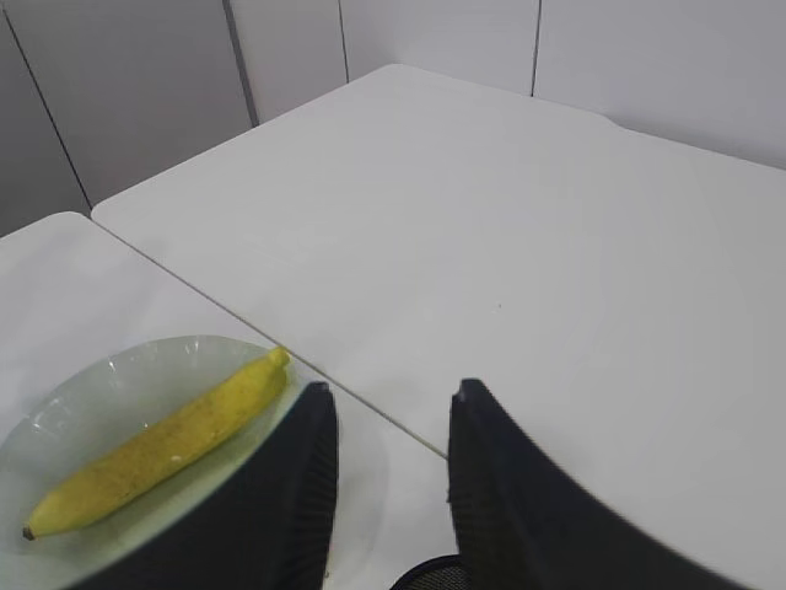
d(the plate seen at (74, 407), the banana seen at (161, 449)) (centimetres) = 8.1
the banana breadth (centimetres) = 3.8
